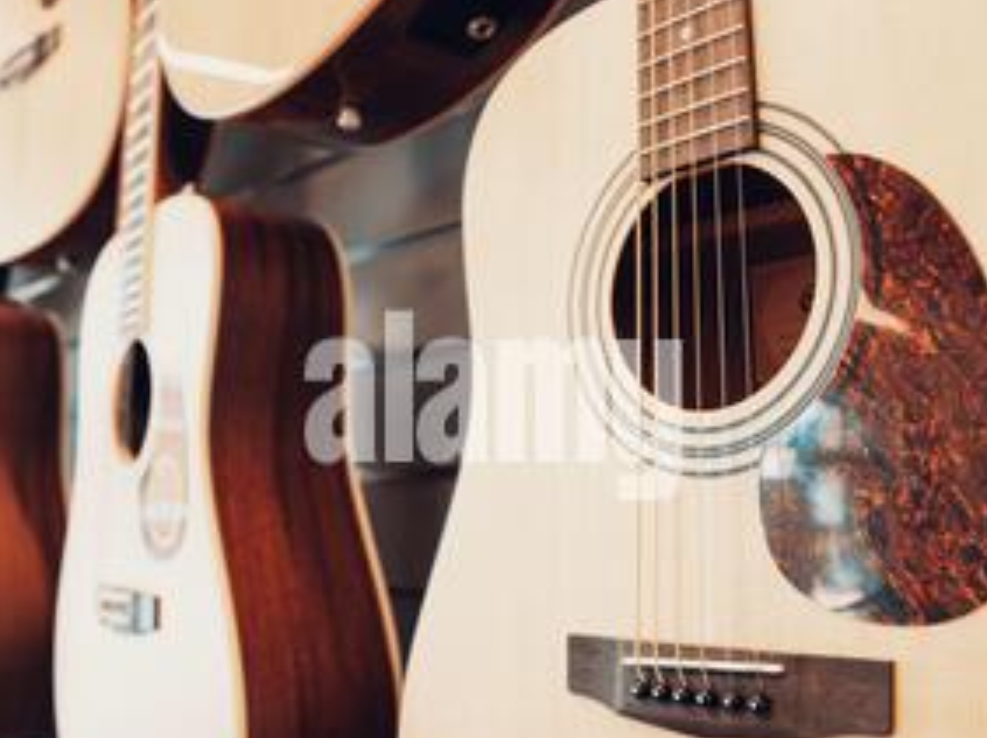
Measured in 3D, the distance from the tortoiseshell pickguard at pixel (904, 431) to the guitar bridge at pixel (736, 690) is 15.4 centimetres.
